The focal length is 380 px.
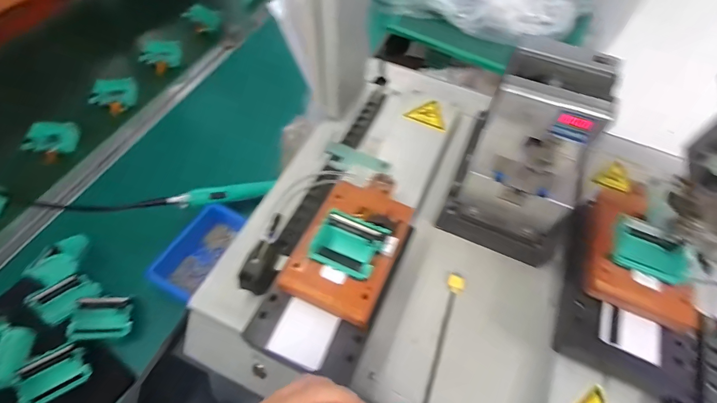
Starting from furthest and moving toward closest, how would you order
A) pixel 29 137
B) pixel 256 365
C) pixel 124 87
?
pixel 124 87 > pixel 29 137 > pixel 256 365

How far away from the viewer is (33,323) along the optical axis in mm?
508

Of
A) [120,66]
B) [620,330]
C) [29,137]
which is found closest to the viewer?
[620,330]

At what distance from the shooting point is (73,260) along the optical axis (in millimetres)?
556

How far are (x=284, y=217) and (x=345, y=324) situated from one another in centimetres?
18.3

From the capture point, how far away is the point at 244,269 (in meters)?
0.43

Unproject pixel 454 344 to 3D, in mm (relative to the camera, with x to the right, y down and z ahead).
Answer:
(114, 170, 448)

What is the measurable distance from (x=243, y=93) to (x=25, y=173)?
46.1 cm

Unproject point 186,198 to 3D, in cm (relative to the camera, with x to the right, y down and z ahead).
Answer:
(-27.3, -0.5, 59.7)

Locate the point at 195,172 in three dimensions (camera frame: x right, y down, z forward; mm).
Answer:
(-395, -71, 913)

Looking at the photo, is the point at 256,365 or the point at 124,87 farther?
the point at 124,87

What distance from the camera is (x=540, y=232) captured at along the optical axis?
465 millimetres

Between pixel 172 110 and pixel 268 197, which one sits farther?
pixel 172 110

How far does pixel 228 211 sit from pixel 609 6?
1281 mm

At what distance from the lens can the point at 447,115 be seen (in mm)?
644

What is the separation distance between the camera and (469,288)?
496 mm

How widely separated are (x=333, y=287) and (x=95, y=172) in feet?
1.90

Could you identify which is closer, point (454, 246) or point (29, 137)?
point (454, 246)

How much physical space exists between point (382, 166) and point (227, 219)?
1.074 ft

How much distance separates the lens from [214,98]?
2.839 feet

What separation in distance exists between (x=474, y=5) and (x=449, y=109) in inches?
20.72

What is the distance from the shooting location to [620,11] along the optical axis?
3.807ft

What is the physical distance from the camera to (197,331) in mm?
478
